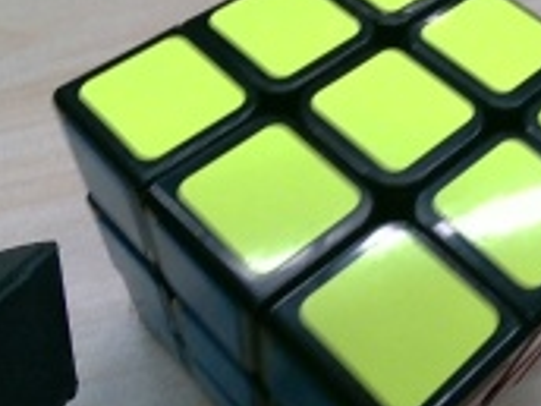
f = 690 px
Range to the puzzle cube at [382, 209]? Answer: I'd say 0.070 meters.
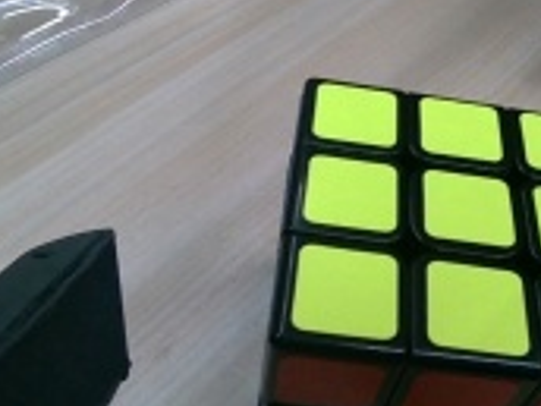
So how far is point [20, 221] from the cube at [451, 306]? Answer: The distance is about 0.121 meters.
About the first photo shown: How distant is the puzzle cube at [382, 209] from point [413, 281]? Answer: 0.009 meters or so.
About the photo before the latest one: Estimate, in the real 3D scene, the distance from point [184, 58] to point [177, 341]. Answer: I'd say 0.045 meters.
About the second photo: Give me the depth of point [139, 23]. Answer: Around 0.227 meters.
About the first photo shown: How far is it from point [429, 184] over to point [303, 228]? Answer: Around 0.015 meters, point to point.
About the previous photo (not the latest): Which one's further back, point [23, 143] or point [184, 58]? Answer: My answer is point [23, 143].
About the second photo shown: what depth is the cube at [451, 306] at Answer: That's 0.085 meters.
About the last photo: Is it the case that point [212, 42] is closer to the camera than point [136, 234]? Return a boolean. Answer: False
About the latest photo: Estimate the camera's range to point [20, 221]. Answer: 0.173 meters or so.
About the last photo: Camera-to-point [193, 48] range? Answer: Looks like 0.222 meters.
